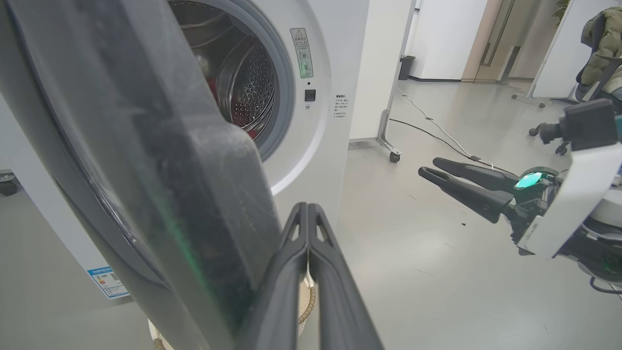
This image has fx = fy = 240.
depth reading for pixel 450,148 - 1.39 meters.
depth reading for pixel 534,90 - 2.67 meters.
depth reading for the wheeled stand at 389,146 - 1.22 meters.
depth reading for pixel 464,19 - 2.46 meters.
